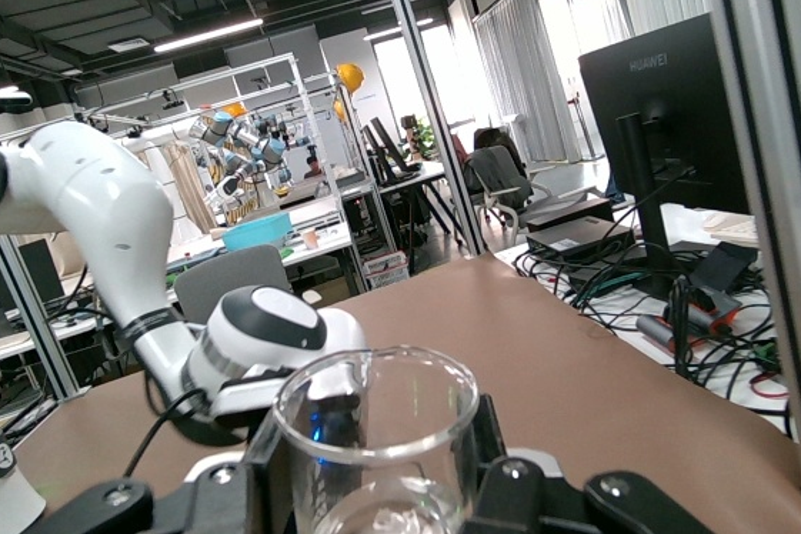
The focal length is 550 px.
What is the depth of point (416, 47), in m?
1.468
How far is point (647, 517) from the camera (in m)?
0.098
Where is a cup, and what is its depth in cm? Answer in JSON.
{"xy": [376, 423], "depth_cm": 16.5}
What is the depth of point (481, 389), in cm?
84.1
